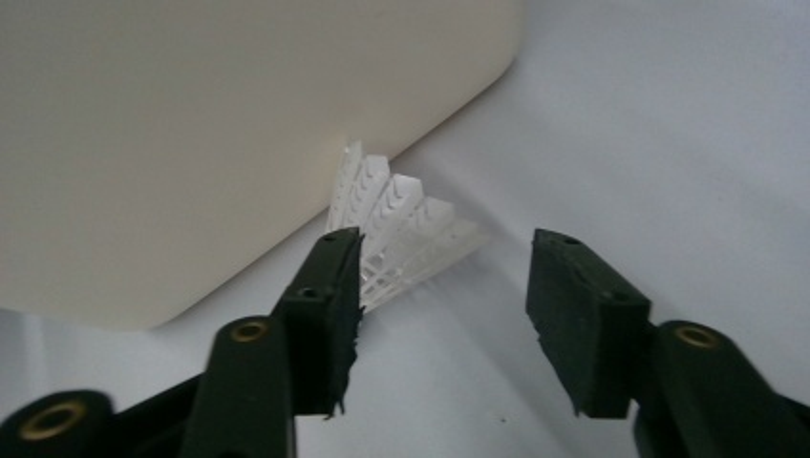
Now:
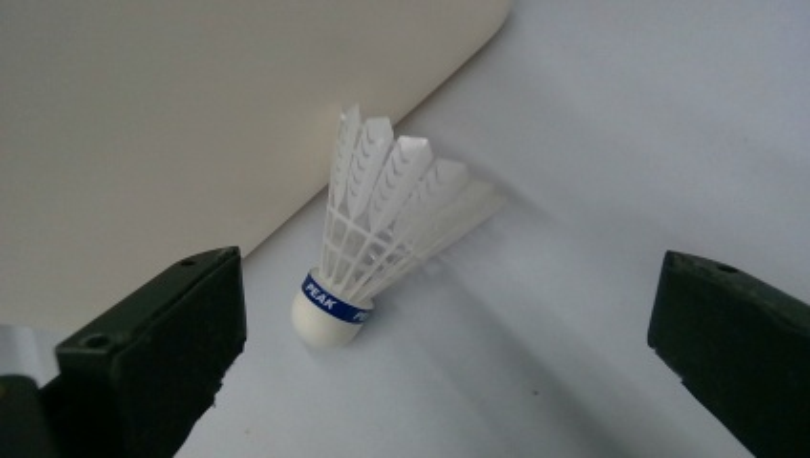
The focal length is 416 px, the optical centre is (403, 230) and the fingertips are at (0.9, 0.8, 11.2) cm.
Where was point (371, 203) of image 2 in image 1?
[365, 231]
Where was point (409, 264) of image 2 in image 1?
[397, 288]
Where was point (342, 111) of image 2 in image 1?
[347, 145]
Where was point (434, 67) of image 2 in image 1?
[436, 107]
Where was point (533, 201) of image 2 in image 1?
[518, 238]
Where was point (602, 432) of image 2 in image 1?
out of view
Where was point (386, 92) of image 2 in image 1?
[388, 128]
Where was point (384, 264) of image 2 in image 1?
[375, 286]
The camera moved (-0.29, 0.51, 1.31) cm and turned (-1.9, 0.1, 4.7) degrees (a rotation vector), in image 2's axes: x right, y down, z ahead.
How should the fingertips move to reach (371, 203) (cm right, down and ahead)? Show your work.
In image 1: (365, 231)
Lens distortion: small
Corrected for the turn = (365, 231) rotated by (1.9, -0.1, -4.7) degrees = (364, 220)
Disparity in y = 220 - 203 = 17 px
Pixels from centre = 220 - 230 = -10 px
Depth = (focal length × move down - pixels from centre × move ahead) / disparity = (416 × 0.51 - (-10) × 1.31) / 17 = (212.16 - (-13.1)) / 17 = 225.26 / 17 = 13.3 cm
Right of the camera = (x - centre x) × depth / focal length = (371 - 403) × 13.3 / 416 = -1.0 cm
Down from the camera = (y - centre y) × depth / focal length = (203 - 230) × 13.3 / 416 = -0.9 cm
From the fingertips = (right, down, depth) - fingertips = (-1.0, -0.9, 13.3) - (0.9, 0.8, 11.2) = (-1.9, -1.7, 2.1) cm
Is that point where the fingertips would close? no
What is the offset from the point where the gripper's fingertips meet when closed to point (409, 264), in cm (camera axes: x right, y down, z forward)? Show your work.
In image 1: (397, 288)
Lens distortion: small
Corrected for the turn = (397, 288) rotated by (1.9, -0.1, -4.7) degrees = (400, 274)
Disparity in y = 274 - 264 = 10 px
Pixels from centre = 274 - 230 = 44 px
Depth = (focal length × move down - pixels from centre × move ahead) / disparity = (416 × 0.51 - 44 × 1.31) / 10 = (212.16 - 57.64) / 10 = 154.52 / 10 = 15.5 cm
Right of the camera = (x - centre x) × depth / focal length = (409 - 403) × 15.5 / 416 = 0.2 cm
Down from the camera = (y - centre y) × depth / focal length = (264 - 230) × 15.5 / 416 = 1.3 cm
From the fingertips = (right, down, depth) - fingertips = (0.2, 1.3, 15.5) - (0.9, 0.8, 11.2) = (-0.7, 0.5, 4.3) cm
Is that point where the fingertips would close? no
